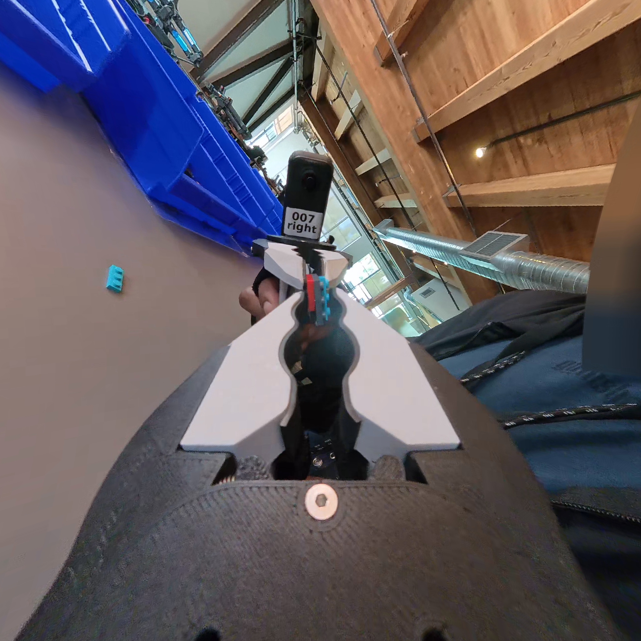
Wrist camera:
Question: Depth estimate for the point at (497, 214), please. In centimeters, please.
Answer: 406.0 centimeters

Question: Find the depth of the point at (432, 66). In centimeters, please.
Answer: 355.4 centimeters

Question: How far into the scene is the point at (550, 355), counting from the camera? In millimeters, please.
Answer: 250 millimeters

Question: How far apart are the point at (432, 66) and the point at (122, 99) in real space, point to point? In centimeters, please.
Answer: 480.0 centimeters

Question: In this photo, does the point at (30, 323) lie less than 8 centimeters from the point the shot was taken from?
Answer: no

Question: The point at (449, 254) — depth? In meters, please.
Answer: 4.238 meters

